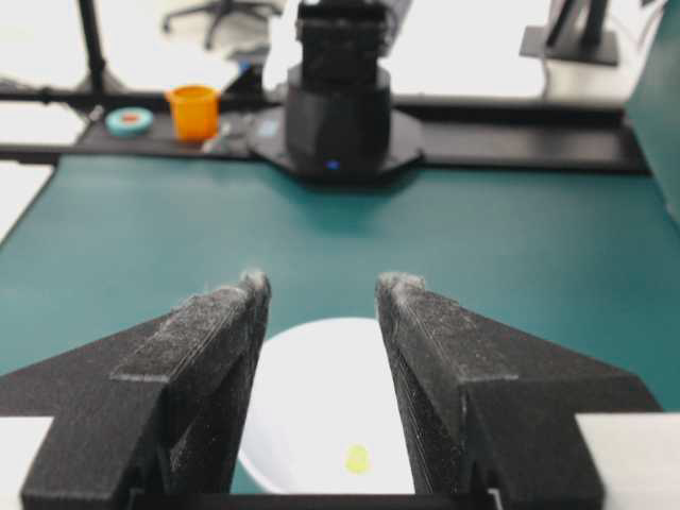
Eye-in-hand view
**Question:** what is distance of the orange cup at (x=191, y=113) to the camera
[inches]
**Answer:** approximately 30.8 inches

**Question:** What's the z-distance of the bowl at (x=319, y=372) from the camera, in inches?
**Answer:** approximately 18.5 inches

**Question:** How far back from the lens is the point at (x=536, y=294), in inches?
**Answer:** approximately 23.9 inches

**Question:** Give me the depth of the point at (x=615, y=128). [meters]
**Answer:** approximately 0.907 meters

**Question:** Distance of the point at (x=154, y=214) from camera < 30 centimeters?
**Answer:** no

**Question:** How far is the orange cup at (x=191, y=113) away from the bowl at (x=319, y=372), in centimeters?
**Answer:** approximately 42.5 centimeters

